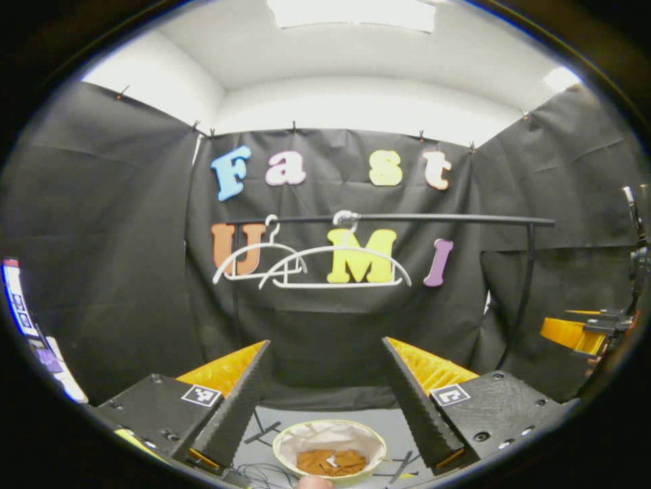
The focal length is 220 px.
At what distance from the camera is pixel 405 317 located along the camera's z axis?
3.033 ft

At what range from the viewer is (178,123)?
2.835ft

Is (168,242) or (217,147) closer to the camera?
(168,242)

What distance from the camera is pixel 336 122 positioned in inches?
42.43

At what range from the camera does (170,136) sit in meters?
0.835

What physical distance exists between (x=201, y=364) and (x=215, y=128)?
5.429 ft

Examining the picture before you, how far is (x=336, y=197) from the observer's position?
1.045 meters

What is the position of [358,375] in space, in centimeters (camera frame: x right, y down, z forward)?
(16.0, 76.0, 92.9)

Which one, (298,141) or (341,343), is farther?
(298,141)

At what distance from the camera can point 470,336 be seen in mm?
848

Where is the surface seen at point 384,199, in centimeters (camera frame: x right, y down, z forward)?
(27.9, -24.7, 100.9)

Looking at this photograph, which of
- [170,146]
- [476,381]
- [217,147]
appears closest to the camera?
[476,381]

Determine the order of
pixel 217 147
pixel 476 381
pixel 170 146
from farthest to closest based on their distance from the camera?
pixel 217 147
pixel 170 146
pixel 476 381

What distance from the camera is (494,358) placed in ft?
2.129

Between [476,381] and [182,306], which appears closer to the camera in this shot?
[476,381]

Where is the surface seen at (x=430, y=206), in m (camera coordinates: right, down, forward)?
(0.501, -0.209, 0.957)

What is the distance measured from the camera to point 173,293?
856mm

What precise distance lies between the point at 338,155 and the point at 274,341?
1.112 meters

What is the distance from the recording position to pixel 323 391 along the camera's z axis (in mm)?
948

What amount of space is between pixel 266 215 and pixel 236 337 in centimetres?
73.8

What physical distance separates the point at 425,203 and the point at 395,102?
3.675 feet

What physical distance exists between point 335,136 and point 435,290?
1.032 metres

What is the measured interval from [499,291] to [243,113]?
8.116 ft
